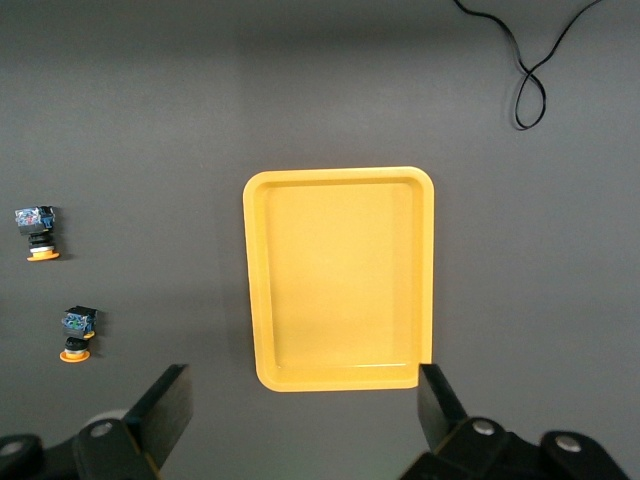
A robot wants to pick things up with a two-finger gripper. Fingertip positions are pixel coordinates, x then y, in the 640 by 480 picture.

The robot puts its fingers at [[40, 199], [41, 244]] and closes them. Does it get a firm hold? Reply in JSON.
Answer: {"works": false, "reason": "finger_hits_object"}

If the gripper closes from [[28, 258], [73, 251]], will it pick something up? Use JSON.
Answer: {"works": true}

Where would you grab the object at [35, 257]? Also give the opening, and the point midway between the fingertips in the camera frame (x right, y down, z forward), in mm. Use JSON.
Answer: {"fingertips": [[39, 202], [50, 260]], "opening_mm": 89, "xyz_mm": [-417, -14, 576]}

